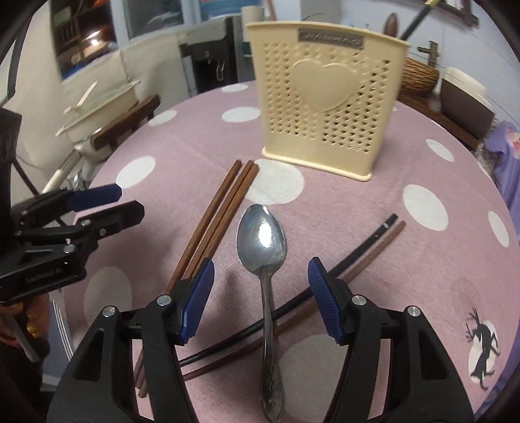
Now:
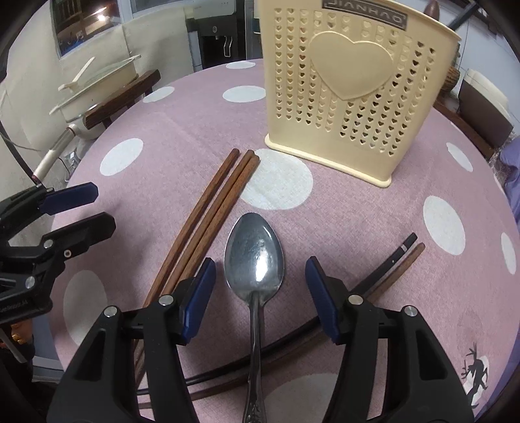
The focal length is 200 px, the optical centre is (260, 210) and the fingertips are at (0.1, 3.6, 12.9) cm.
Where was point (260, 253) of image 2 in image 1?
[265, 236]
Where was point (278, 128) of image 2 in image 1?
[272, 141]
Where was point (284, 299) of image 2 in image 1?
[287, 270]
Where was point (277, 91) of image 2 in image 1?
[269, 111]
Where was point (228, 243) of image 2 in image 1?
[239, 230]
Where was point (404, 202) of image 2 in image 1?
[384, 191]
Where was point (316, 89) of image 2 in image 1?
[300, 106]
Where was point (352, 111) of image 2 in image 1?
[330, 120]
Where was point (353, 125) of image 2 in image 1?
[332, 131]
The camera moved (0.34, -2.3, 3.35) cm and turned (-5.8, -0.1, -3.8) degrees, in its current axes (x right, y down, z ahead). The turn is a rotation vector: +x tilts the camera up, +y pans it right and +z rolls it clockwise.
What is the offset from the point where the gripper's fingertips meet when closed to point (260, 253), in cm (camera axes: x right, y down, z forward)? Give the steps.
Same point in image 1: (265, 236)
Lens distortion: small
Corrected for the turn = (265, 236) rotated by (5.8, 0.1, 3.8) degrees = (264, 216)
Disparity in y = 216 − 253 = -37 px
Pixels from centre = 216 − 210 = 6 px
Depth = (focal length × move down − pixels from centre × move ahead) ÷ disparity = (200 × (-2.3) − 6 × 3.35) ÷ (-37) = (-460 − 20.1) ÷ (-37) = -480.1 ÷ (-37) = 13.0 cm
Right of the camera = (x − centre x) × depth ÷ focal length = (260 − 260) × 13.0 ÷ 200 = 0.0 cm
Down from the camera = (y − centre y) × depth ÷ focal length = (253 − 210) × 13.0 ÷ 200 = 2.8 cm
Offset = (right, down, depth) − fingertips = (0.0, 2.8, 13.0) − (0.1, 3.6, 12.9) = (-0.1, -0.8, 0.1) cm
Would the fingertips close on that exact spot? yes
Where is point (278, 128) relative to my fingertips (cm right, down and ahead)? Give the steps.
Same point in image 1: (272, 141)
Lens distortion: too large to triangulate
Estimated depth ≈ 17.2 cm
Right of the camera ≈ 1.6 cm
Down from the camera ≈ -7.5 cm
Offset = (right, down, depth) − fingertips = (1.6, -7.5, 17.2) − (0.1, 3.6, 12.9) = (1.5, -11.1, 4.3) cm
Would the fingertips close on that exact spot? no
